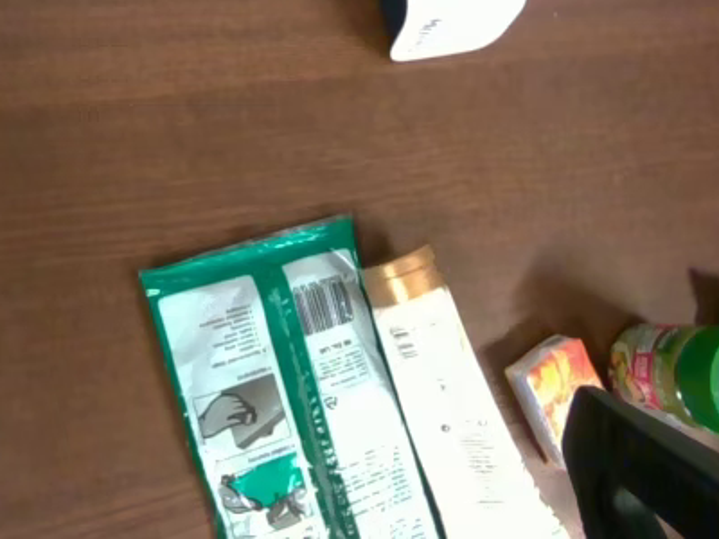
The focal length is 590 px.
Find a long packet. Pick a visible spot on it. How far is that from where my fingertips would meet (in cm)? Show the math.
Where the fingertips would meet: pixel (276, 423), depth ≈ 9.5 cm
Long packet: pixel (261, 313), depth ≈ 36.6 cm
Forward = object depth - fingertip depth = 36.6 - 9.5 = 27.1 cm
Right of the fingertips ≈ -1.2 cm
Down from the fingertips ≈ 2.7 cm
Total distance = sqrt(forward^2 + right^2 + down^2) = sqrt(27.1^2 + (-1.2)^2 + 2.7^2) = 27.3 cm
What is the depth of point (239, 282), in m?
0.368
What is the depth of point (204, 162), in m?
0.390
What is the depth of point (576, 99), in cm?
45.6
